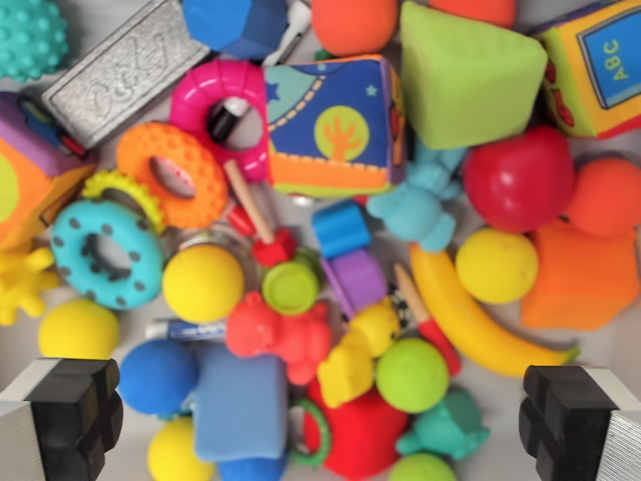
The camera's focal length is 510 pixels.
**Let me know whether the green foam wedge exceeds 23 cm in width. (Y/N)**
N

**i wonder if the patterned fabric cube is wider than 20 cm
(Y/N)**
N

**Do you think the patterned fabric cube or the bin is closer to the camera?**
the patterned fabric cube

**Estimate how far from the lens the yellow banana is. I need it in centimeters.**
42 cm

